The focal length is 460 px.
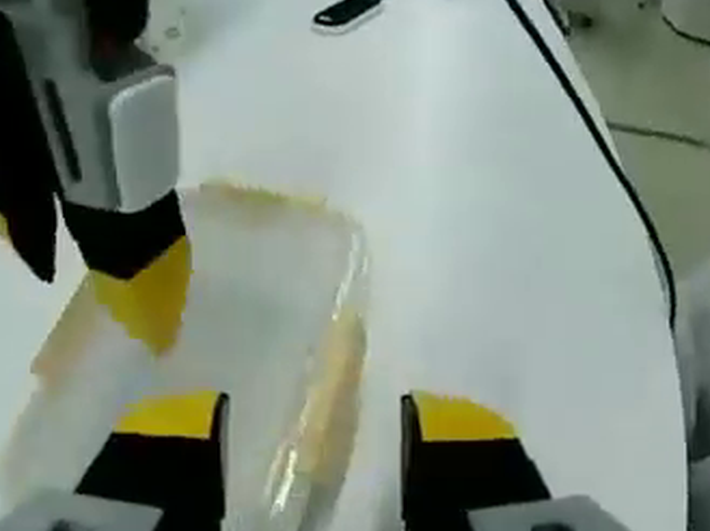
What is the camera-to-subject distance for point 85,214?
0.348 feet

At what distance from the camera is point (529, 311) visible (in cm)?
24.9

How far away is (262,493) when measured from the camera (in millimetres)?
192

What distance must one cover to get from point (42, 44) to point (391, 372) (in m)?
0.206

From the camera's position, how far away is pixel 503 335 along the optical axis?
0.241m

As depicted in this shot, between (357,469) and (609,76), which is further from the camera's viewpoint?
(609,76)

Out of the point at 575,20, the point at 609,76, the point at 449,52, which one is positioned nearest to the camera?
the point at 449,52

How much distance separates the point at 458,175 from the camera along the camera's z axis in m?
0.322

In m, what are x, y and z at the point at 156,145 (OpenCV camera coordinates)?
(-0.047, -0.027, 0.098)

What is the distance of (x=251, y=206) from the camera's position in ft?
0.709

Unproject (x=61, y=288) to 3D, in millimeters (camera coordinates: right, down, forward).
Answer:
(-194, 23, 259)

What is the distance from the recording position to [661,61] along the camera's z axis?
206.6cm

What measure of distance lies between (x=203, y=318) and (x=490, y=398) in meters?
0.162

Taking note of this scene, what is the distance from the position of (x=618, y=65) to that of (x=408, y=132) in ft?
7.676

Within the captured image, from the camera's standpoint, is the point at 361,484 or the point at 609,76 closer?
the point at 361,484

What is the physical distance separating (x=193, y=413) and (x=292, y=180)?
0.250 metres

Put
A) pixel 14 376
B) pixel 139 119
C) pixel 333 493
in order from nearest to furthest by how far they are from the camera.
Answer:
pixel 139 119, pixel 333 493, pixel 14 376

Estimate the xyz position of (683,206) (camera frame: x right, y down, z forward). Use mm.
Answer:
(1252, -158, 1396)

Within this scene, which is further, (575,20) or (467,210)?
(575,20)

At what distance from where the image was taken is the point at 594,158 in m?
0.331

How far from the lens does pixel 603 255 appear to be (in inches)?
10.67

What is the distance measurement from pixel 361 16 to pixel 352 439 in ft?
1.583

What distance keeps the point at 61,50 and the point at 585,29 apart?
9.846 feet
